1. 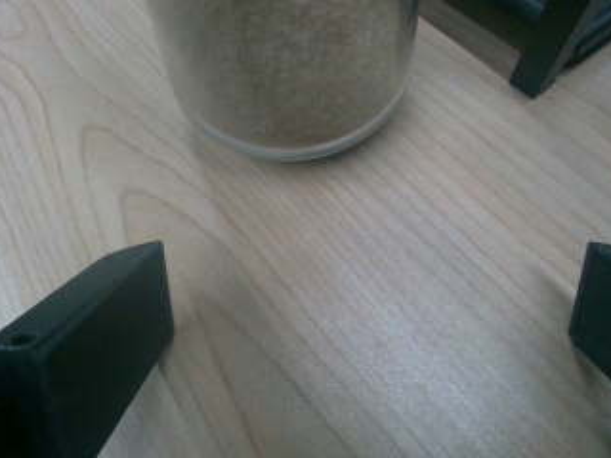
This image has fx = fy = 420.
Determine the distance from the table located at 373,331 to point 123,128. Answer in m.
~0.063 metres

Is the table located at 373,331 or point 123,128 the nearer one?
The table located at 373,331

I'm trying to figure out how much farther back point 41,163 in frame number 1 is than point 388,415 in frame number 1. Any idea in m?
~0.024 metres

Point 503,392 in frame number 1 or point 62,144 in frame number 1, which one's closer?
Point 503,392 in frame number 1

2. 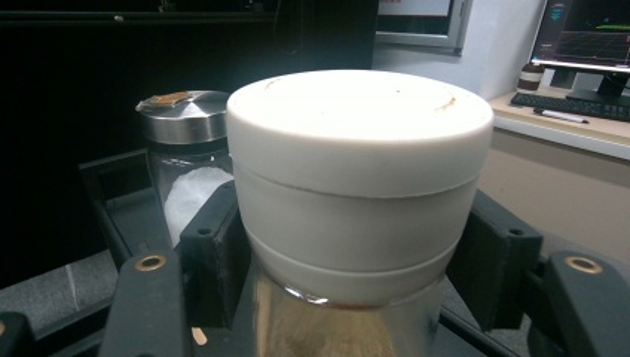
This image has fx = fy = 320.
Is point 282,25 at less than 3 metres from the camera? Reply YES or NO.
YES

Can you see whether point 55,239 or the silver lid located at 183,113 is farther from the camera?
Point 55,239

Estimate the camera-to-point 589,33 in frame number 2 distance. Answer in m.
~1.116 metres

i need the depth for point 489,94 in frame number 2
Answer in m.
~1.164 metres

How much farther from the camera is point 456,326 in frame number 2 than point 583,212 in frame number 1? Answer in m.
0.085 metres

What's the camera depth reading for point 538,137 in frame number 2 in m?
~1.026 metres

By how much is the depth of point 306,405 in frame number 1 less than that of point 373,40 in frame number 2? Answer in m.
1.239 metres

